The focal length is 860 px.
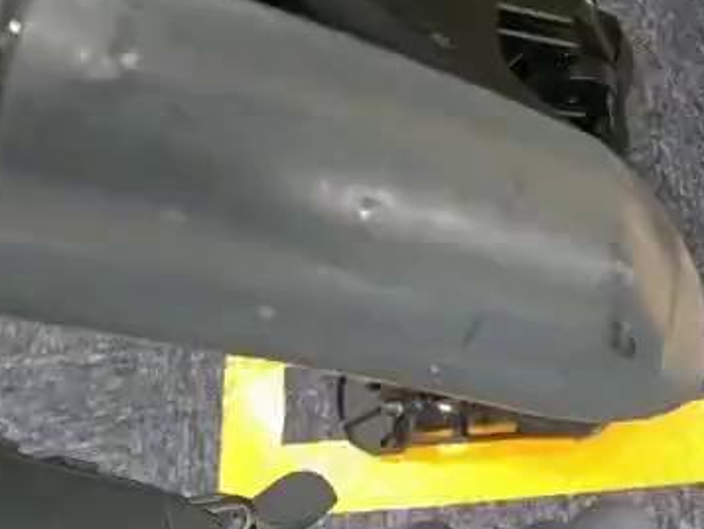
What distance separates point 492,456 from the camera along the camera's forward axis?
2.300 feet

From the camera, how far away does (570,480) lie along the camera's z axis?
0.666 meters

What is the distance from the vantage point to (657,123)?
0.768 meters

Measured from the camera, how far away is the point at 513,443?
0.700 m

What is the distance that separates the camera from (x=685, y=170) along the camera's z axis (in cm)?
73.7

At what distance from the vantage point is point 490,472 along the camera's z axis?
0.697 meters

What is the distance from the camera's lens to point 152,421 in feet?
2.812

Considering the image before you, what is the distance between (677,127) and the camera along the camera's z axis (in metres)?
0.758

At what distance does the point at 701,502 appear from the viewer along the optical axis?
2.037 ft
